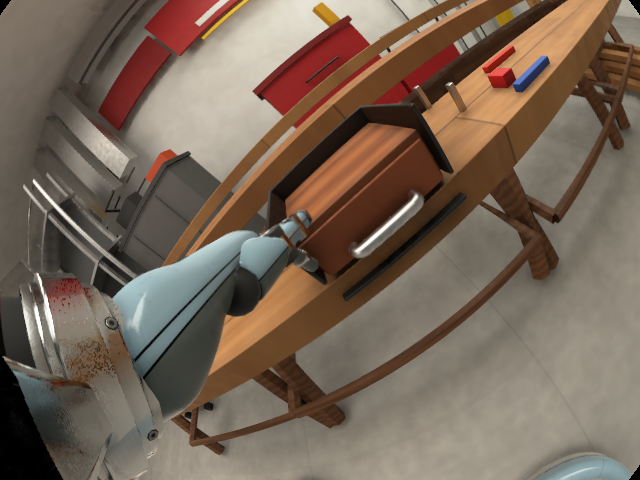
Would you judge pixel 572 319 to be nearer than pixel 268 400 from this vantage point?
Yes

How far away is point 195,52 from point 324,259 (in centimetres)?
350.6

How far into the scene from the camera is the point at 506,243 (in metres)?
0.929

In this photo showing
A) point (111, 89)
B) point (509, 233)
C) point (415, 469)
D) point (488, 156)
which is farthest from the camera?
point (111, 89)

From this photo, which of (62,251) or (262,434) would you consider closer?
(262,434)

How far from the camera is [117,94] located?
6.367 ft

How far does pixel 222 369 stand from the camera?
0.362 metres

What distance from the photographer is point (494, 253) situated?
0.958 meters

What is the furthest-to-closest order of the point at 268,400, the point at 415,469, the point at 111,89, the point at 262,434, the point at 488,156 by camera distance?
1. the point at 111,89
2. the point at 268,400
3. the point at 262,434
4. the point at 415,469
5. the point at 488,156

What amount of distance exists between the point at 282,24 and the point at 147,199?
2.700 metres

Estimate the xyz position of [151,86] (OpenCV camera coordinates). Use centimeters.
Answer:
(-232.6, -211.9, 217.2)

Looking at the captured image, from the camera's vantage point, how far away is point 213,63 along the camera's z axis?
7.380 feet

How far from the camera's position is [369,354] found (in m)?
1.149

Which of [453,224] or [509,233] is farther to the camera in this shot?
[509,233]

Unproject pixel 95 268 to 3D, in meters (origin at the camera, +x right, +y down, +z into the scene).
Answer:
(-2.411, 0.306, 1.703)

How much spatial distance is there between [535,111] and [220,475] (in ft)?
8.301

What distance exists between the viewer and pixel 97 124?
1.844 metres

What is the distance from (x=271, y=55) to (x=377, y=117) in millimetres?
3099

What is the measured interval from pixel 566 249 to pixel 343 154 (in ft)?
3.743

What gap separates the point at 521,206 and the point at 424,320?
2.305 ft

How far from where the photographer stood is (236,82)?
8.057ft

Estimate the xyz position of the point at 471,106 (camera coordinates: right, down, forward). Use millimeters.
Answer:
(258, -227, 298)

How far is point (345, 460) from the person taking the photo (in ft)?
2.576
